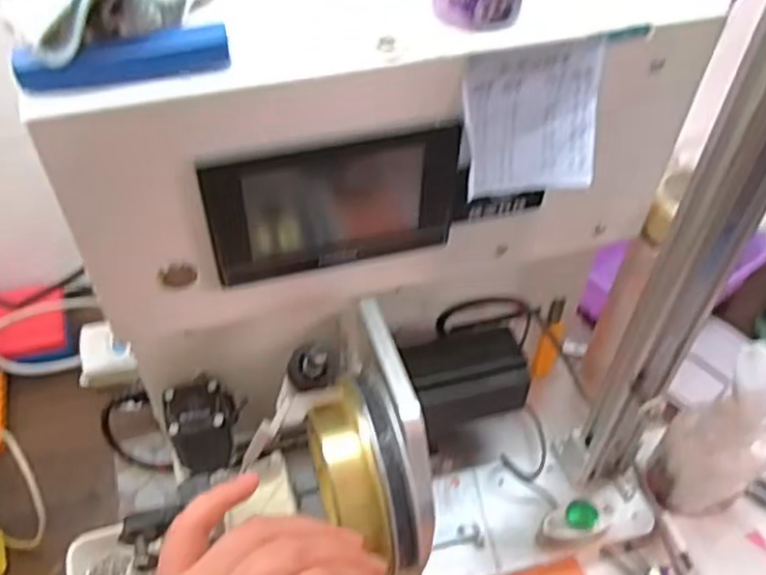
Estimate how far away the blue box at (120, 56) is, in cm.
31.0
